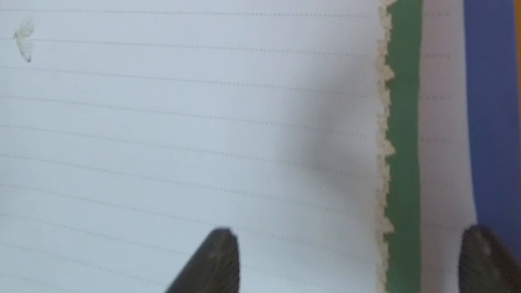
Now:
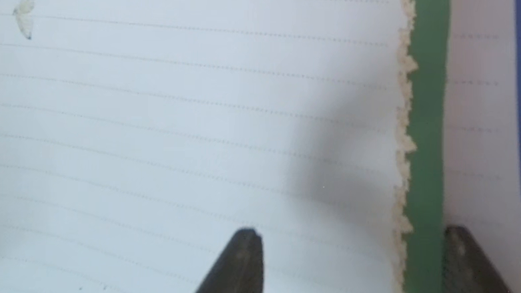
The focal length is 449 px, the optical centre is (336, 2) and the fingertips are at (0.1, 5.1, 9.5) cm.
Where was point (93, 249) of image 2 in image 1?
[96, 262]
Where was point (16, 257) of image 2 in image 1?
[18, 275]
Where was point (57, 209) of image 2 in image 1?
[56, 228]
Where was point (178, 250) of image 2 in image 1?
[174, 259]
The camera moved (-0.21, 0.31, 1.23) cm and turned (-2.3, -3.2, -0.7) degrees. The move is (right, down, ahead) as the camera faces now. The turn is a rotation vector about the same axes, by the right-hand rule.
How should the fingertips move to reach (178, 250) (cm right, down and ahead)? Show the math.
In image 1: (174, 259)
Lens distortion: small, but non-square pixels can throw off triangulation
Depth ≈ 11.9 cm
Right of the camera ≈ -4.2 cm
Down from the camera ≈ 6.2 cm
Offset = (right, down, depth) - fingertips = (-4.2, 6.2, 11.9) - (0.1, 5.1, 9.5) = (-4.3, 1.1, 2.4) cm
Is that point where the fingertips would close? no
